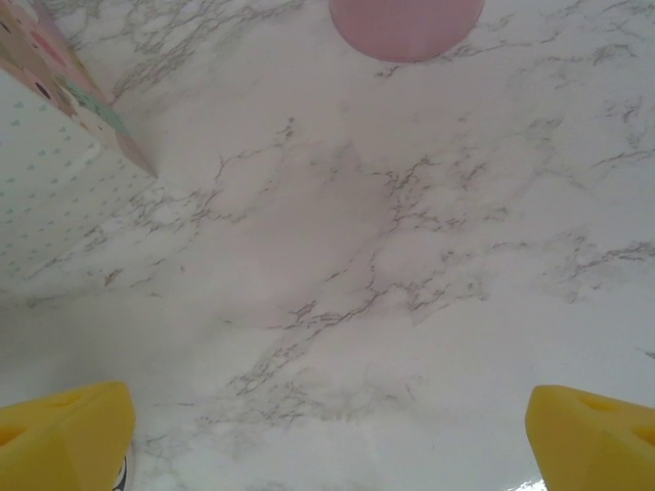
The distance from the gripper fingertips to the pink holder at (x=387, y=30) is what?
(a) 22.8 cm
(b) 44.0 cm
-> (a)
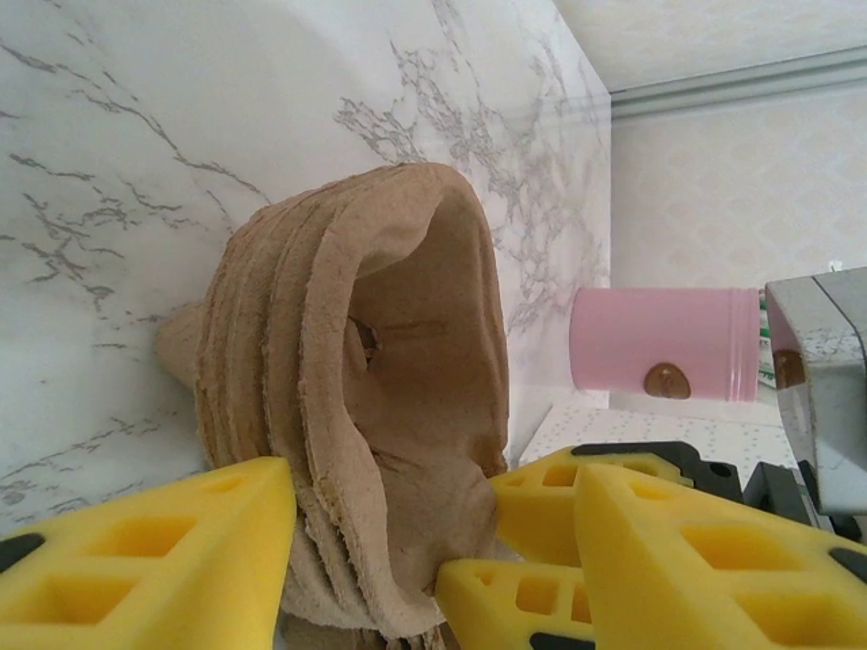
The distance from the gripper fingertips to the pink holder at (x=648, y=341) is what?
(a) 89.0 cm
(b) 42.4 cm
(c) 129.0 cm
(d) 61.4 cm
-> (b)
